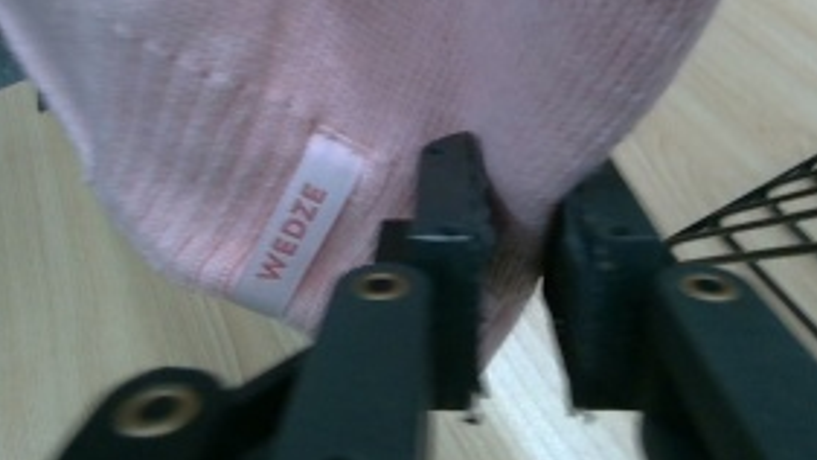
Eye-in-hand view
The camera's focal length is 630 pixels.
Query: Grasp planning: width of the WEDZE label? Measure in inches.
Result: ~0.5 inches
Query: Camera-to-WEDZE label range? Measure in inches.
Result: ~5.4 inches
